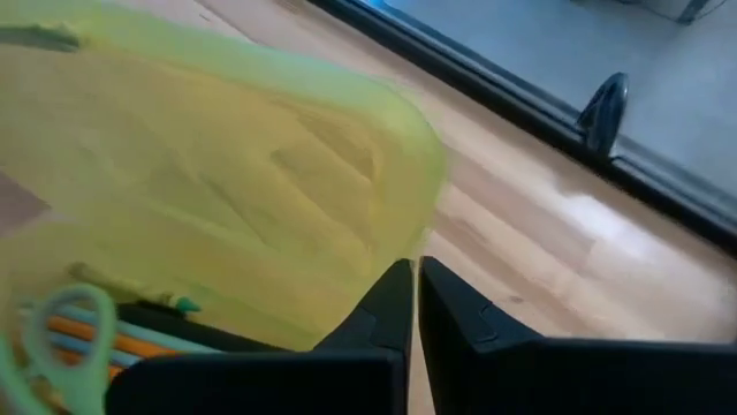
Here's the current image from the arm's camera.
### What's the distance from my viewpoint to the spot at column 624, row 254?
Looks like 27.0 centimeters.

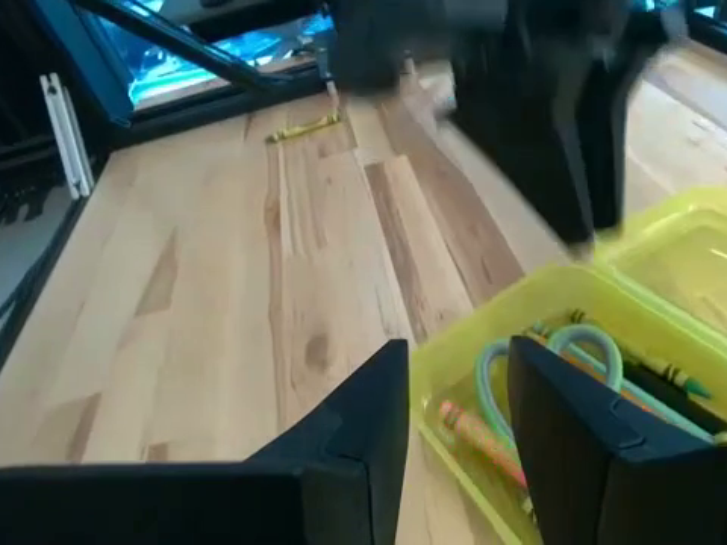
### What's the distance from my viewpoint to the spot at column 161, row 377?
Looks like 35.1 centimeters.

